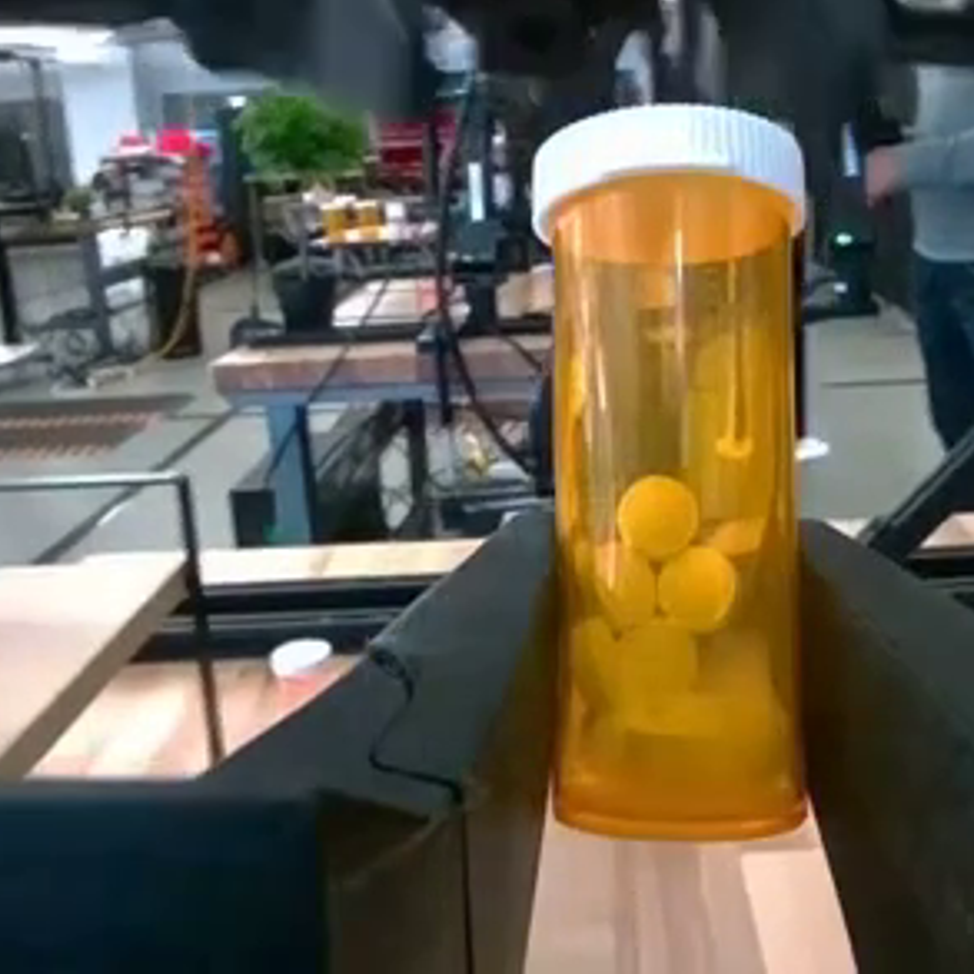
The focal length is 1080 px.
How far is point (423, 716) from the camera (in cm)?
6.6
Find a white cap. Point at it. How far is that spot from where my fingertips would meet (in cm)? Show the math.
Where the fingertips would meet: pixel (689, 572), depth ~ 11.0 cm
White cap: pixel (636, 141), depth ~ 9.8 cm
Ahead = object depth - fingertip depth = 9.8 - 11.0 = -1.2 cm
Right of the fingertips ~ -0.6 cm
Down from the fingertips ~ -4.1 cm
Total distance = sqrt(ahead**2 + right**2 + down**2) = sqrt((-1.2)**2 + (-0.6)**2 + (-4.1)**2) = 4.3 cm
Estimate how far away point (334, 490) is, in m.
1.880
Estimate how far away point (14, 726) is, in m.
0.283
